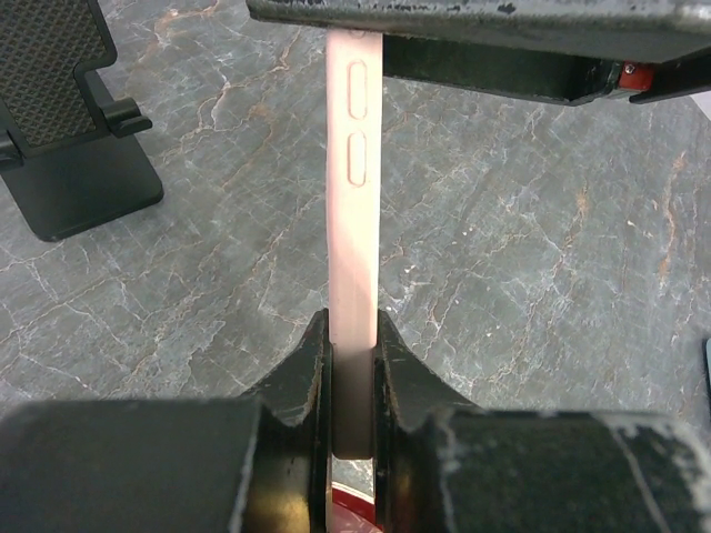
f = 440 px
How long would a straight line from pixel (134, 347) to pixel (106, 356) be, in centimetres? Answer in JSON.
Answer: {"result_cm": 1.4}
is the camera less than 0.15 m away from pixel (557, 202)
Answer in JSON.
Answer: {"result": false}
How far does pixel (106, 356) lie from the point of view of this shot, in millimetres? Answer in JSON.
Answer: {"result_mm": 226}
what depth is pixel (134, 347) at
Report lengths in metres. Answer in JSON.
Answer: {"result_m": 0.232}
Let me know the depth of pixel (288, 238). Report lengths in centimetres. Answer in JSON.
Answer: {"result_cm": 28.1}
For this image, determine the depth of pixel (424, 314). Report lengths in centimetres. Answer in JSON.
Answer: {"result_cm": 29.8}
